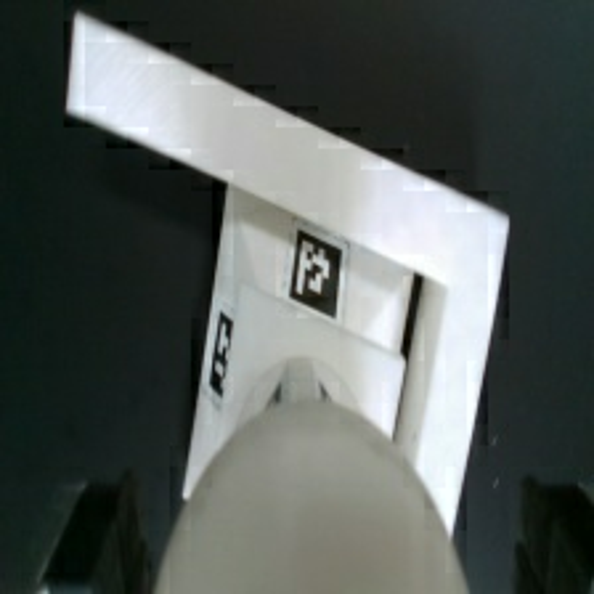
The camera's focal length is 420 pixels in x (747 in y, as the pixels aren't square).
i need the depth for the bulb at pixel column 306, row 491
Depth: 7.2 centimeters.
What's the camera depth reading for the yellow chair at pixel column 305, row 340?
I can't see the yellow chair here.
